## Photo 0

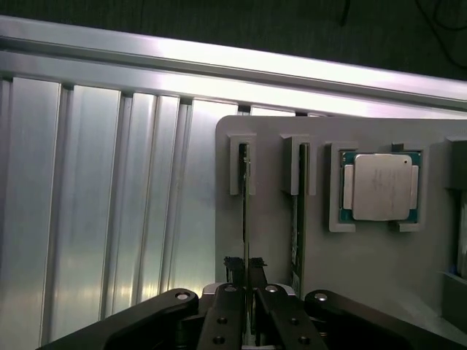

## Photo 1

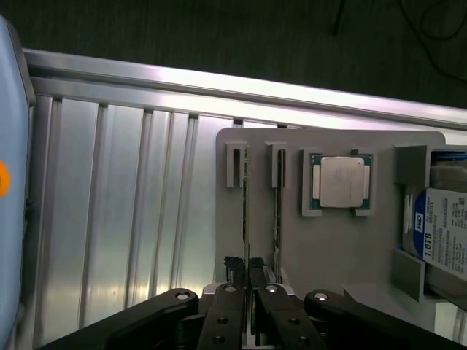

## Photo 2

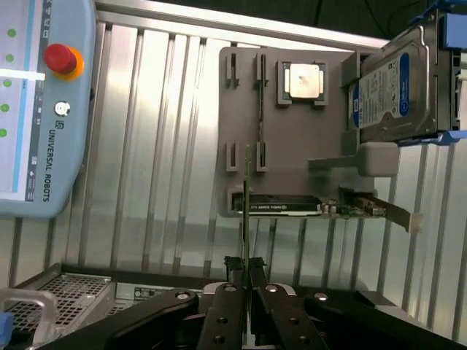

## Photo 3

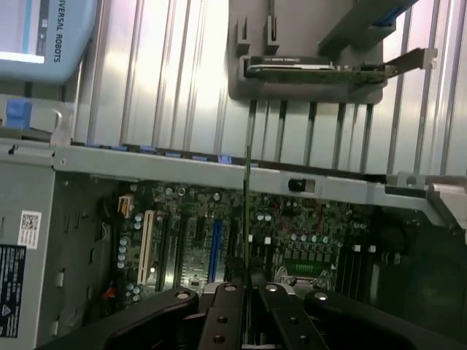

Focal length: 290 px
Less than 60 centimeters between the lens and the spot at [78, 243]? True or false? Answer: true
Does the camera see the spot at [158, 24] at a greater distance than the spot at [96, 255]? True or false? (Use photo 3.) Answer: true
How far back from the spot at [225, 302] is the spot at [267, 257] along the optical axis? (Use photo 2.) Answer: 28.4 centimeters behind.
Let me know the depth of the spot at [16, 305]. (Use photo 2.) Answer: The depth is 25.4 centimeters.
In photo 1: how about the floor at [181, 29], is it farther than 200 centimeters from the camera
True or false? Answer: false
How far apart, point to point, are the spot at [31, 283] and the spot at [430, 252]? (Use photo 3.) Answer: About 34.7 centimeters apart.
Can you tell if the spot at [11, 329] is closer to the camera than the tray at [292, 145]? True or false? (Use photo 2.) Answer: true
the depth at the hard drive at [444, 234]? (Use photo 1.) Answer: It's 20.7 centimeters away.
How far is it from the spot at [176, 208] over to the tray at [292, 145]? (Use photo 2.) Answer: About 16.9 centimeters.
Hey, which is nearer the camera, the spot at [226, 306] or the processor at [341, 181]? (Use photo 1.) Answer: I'd say the spot at [226, 306].
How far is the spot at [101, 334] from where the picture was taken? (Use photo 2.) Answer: Somewhere near 7.6 centimeters.
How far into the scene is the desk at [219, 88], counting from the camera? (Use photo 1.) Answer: Looks like 25.3 centimeters.
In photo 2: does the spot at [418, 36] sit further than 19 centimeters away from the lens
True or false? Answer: true
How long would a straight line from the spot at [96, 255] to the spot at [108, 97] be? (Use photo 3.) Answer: About 19.0 centimeters, straight-line.
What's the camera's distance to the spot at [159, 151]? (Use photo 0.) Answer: About 19.6 centimeters from the camera.
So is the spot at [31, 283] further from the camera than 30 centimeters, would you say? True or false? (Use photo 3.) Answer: false
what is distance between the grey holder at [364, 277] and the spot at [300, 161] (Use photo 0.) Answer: approx 9.8 centimeters
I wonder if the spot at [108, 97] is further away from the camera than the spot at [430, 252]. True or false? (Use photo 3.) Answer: true
